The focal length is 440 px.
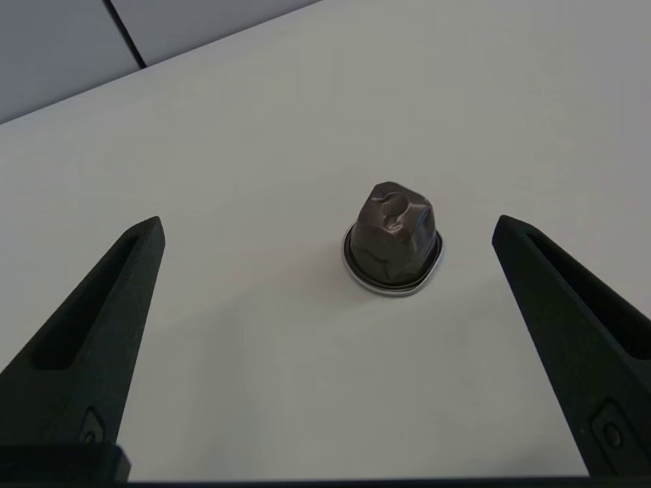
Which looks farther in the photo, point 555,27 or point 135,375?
point 555,27

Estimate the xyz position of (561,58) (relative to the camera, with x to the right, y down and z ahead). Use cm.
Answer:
(11.4, -9.0, 21.8)

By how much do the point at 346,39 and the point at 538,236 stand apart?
7.27 inches

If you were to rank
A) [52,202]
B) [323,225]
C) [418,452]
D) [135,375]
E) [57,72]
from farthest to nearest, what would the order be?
[57,72], [52,202], [323,225], [135,375], [418,452]

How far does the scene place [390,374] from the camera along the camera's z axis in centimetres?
14.6

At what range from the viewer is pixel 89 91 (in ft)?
0.833

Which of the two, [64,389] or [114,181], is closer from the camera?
[64,389]

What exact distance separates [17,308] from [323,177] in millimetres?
143

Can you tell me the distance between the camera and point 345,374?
0.484 feet

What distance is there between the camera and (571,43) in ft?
0.731

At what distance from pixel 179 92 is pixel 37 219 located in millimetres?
101

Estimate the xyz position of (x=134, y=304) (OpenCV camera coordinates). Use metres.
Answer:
(-0.042, 0.013, 0.094)

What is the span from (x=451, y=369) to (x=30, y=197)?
212mm

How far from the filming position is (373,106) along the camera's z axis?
0.709ft

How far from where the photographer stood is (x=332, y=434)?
13.8 cm

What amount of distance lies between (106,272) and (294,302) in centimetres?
8.2

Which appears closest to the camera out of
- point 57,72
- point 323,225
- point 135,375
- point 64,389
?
point 64,389

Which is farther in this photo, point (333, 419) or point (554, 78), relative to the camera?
point (554, 78)

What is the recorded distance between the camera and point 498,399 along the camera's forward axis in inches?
5.43

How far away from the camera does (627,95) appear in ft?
0.654

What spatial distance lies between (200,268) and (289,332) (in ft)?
0.159

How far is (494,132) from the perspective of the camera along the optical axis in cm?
19.7

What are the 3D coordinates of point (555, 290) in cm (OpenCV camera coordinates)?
(4.8, 1.0, 9.4)
